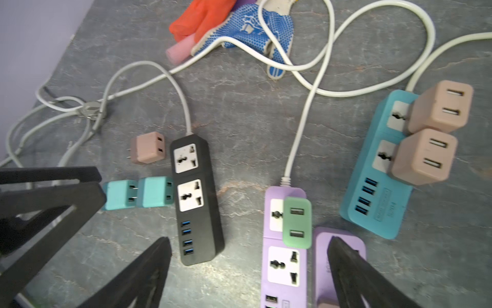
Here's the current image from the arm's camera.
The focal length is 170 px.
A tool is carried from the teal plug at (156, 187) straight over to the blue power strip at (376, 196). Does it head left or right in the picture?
Right.

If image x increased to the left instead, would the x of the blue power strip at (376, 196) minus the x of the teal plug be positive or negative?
Negative.

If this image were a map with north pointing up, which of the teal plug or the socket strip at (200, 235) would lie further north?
The teal plug.

